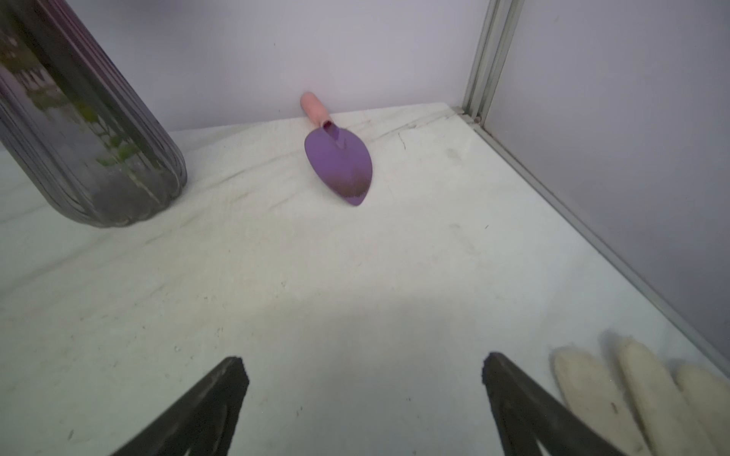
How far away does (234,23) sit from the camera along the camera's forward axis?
304mm

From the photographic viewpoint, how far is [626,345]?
15.5 cm

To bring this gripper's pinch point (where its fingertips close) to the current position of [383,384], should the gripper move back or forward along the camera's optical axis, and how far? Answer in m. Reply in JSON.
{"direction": "forward", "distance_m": 0.055}

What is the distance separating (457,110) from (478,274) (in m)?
0.317

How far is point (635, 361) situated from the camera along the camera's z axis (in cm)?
14.9

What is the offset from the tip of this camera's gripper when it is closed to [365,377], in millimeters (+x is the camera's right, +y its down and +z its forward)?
(3, 35, 57)

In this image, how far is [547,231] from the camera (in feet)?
0.752

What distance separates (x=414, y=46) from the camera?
365mm

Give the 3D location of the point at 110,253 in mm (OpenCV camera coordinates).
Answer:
(-204, 23, 209)

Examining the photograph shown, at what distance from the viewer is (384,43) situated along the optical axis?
354mm

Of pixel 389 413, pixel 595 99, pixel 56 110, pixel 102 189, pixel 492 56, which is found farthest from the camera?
pixel 492 56

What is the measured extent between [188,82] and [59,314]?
271 millimetres

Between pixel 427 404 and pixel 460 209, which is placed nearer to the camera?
pixel 427 404

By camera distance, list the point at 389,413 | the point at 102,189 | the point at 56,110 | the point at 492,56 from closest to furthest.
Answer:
the point at 389,413, the point at 56,110, the point at 102,189, the point at 492,56

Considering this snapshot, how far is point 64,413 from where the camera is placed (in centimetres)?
14.0

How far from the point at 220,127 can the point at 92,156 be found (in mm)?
164

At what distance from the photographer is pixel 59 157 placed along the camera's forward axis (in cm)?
18.9

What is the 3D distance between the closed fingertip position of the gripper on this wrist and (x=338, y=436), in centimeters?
6.8

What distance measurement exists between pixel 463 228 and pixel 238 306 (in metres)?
0.193

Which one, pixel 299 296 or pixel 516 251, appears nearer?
pixel 299 296

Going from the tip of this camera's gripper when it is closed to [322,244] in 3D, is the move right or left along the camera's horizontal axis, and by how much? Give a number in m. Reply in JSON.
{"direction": "left", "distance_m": 0.033}

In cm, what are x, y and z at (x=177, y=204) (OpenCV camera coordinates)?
(-17.4, -1.6, 24.5)

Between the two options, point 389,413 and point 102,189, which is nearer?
point 389,413

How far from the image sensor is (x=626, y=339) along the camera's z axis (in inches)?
6.29

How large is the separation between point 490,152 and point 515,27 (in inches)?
6.80

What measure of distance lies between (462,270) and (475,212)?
67mm

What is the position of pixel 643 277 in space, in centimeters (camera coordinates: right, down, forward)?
(27.4, 4.9, 24.8)
